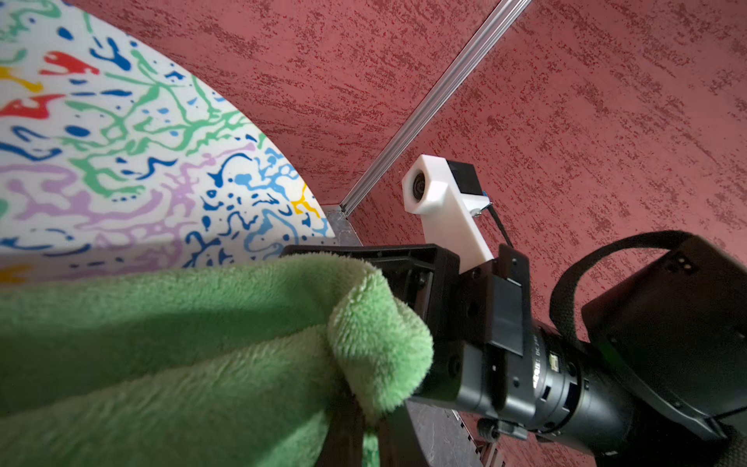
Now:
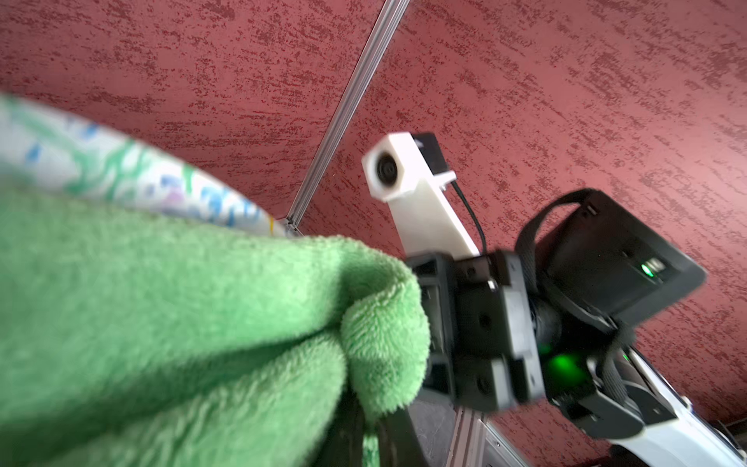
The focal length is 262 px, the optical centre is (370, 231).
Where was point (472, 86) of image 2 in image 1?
[592, 103]
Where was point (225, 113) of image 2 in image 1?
[318, 79]
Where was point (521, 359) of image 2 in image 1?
moved
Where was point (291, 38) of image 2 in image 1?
[405, 11]
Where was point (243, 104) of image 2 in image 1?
[337, 73]
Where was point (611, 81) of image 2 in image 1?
out of view
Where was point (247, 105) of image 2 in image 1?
[340, 75]
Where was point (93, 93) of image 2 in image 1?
[206, 23]
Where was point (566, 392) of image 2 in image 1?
moved
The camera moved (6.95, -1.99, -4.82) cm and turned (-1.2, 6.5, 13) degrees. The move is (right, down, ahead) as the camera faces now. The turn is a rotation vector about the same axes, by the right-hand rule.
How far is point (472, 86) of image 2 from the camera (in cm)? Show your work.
Match in image 1: (592, 103)
Lens distortion: small, but non-square pixels can throw off triangulation
Estimated depth ≈ 56.4 cm
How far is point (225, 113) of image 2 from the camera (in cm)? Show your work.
Match in image 1: (318, 79)
Lens distortion: small, but non-square pixels can throw off triangulation
Estimated depth ≈ 46.5 cm
